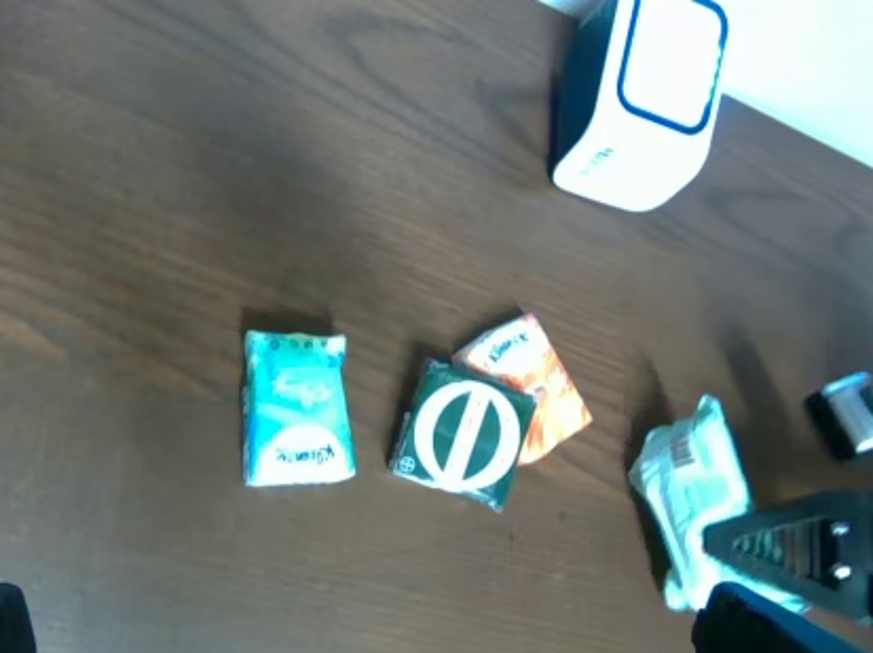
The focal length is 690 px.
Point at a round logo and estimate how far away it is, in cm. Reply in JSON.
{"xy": [487, 400], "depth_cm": 36.0}
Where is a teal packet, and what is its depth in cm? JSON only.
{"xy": [299, 434], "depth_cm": 33.0}
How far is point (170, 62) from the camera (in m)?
0.386
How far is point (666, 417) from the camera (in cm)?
45.4
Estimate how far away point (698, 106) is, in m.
0.430
